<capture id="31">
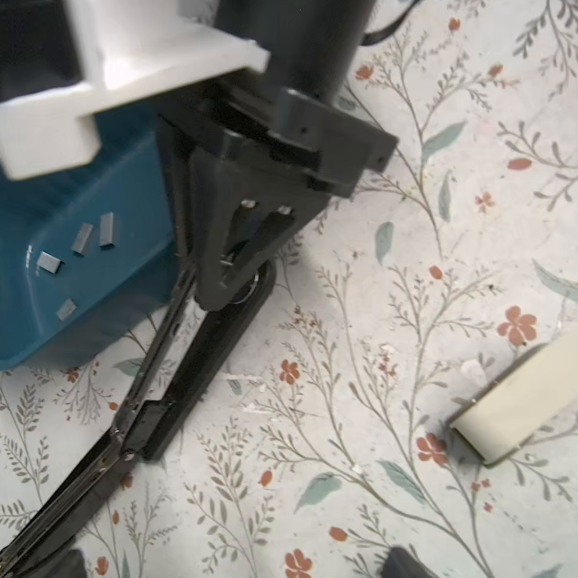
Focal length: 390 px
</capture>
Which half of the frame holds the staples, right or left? left
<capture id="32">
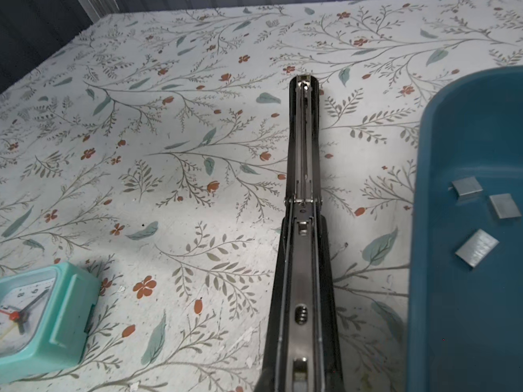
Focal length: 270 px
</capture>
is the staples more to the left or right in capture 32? right
